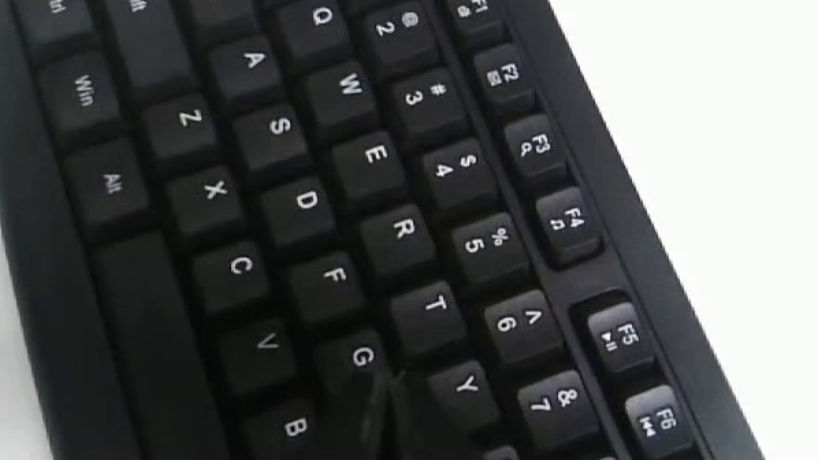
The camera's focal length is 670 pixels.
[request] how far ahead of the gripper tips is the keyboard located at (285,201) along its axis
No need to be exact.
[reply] Approximately 5 cm
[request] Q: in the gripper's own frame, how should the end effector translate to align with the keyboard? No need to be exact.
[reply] 2 cm left, 3 cm up
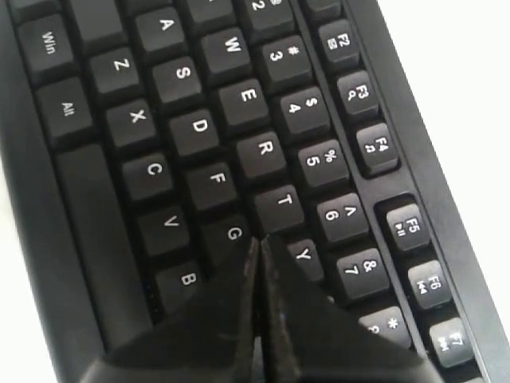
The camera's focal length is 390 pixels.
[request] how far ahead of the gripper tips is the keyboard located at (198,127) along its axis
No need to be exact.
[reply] Approximately 3 cm
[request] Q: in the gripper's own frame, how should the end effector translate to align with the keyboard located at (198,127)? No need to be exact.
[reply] 2 cm left, 4 cm up
